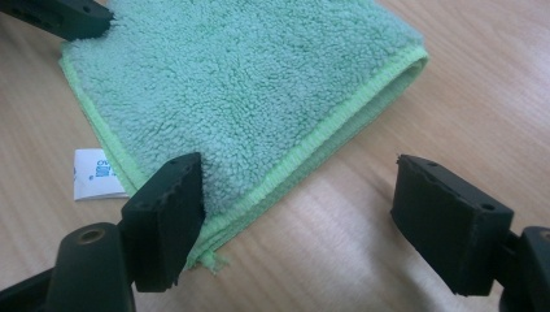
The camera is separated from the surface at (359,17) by 4 in.
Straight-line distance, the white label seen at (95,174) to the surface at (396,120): 5 in.
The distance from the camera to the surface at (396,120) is 5 in.
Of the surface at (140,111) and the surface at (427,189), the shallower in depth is the surface at (427,189).
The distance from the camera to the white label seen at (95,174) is 4 in.
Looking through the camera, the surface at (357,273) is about 4 in away.
